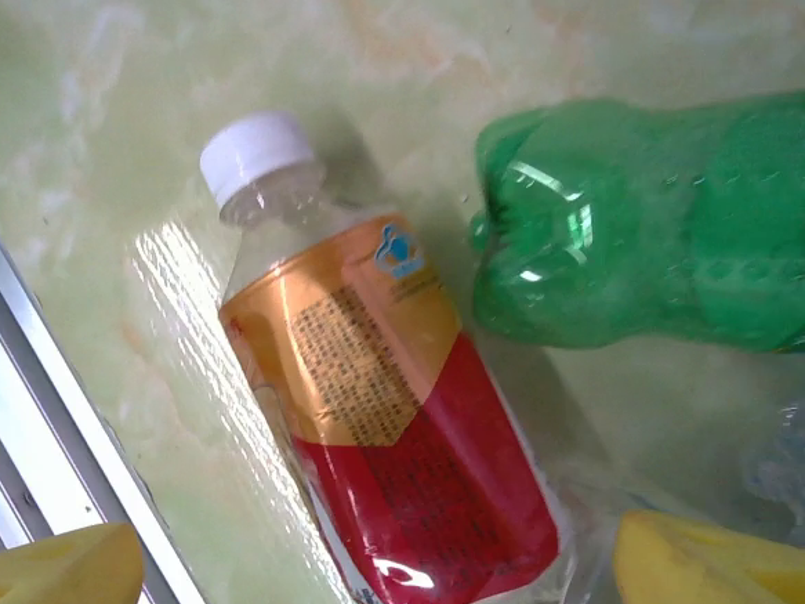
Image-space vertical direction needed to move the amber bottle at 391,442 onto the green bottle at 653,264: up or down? Up
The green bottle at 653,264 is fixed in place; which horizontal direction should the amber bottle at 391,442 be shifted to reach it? Right
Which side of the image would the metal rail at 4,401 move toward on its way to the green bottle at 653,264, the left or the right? Right
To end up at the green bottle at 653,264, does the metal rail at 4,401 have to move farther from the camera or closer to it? Closer
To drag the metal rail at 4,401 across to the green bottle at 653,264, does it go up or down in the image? Up
